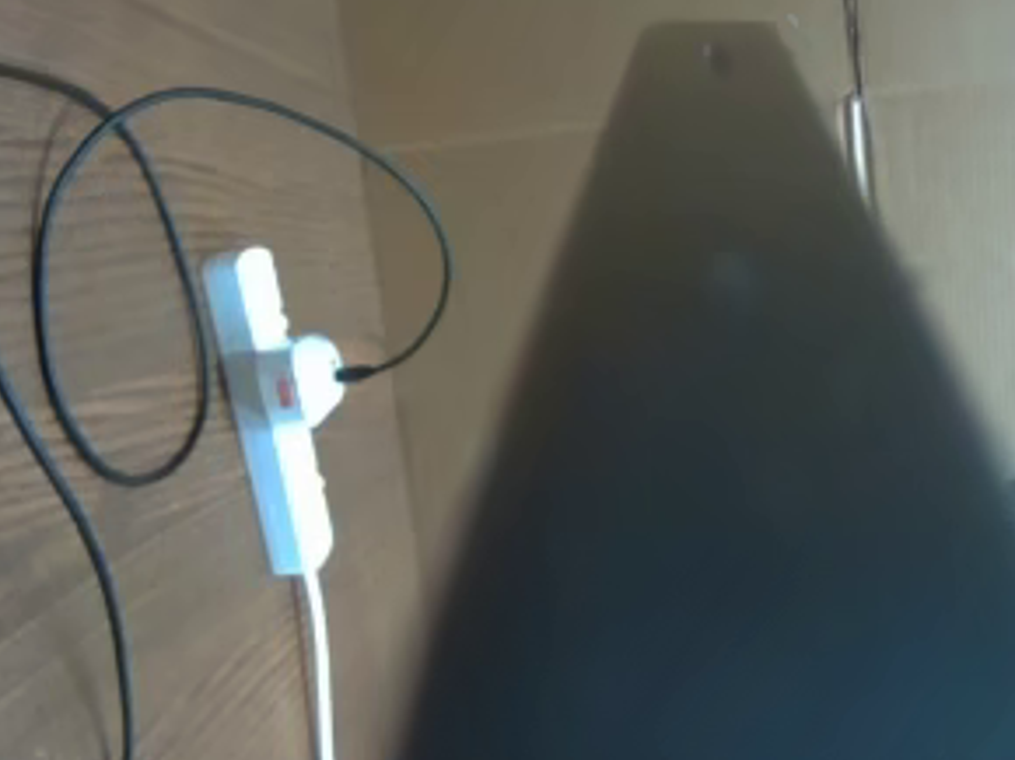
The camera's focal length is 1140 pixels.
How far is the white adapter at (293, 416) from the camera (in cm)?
74.0
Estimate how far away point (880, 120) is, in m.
0.98
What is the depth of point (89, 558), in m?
0.52
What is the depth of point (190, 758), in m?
0.60
